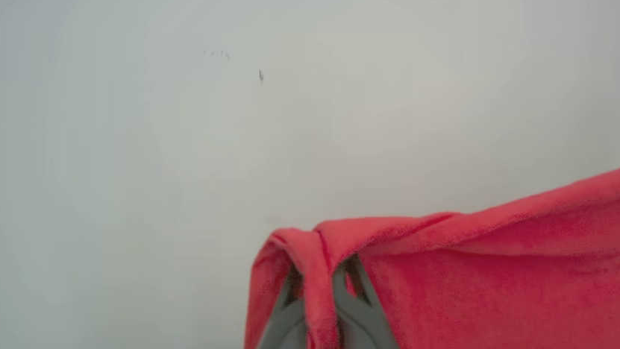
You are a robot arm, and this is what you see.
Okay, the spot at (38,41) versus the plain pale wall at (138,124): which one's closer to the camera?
spot at (38,41)

